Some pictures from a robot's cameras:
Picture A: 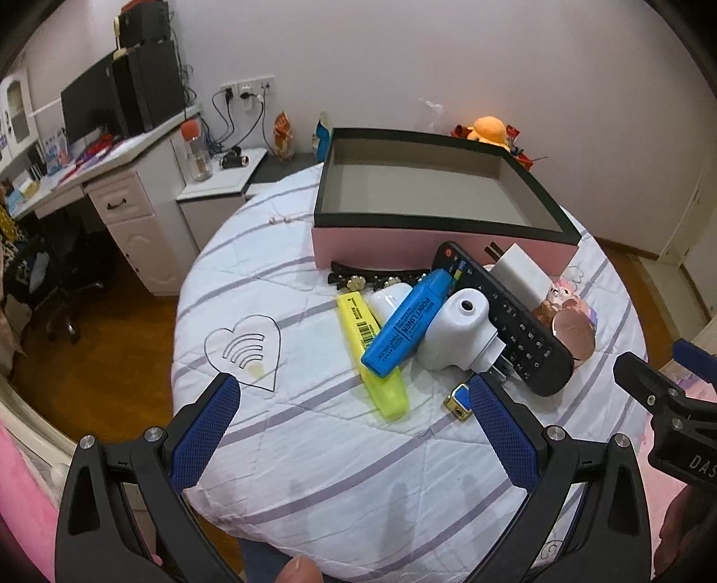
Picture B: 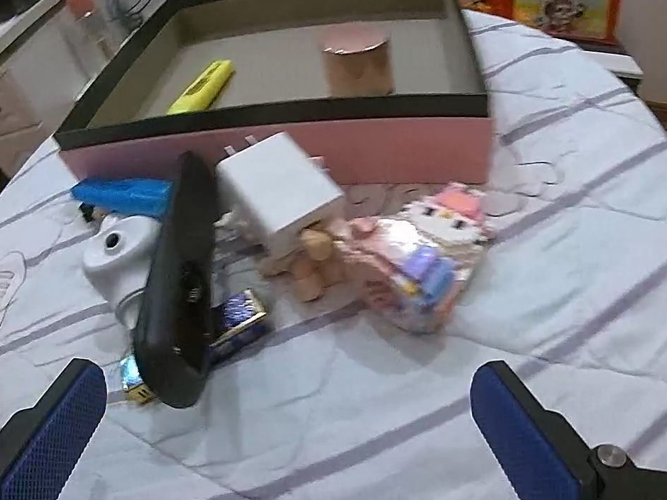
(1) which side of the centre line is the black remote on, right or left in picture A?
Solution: right
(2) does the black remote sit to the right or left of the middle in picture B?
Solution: left
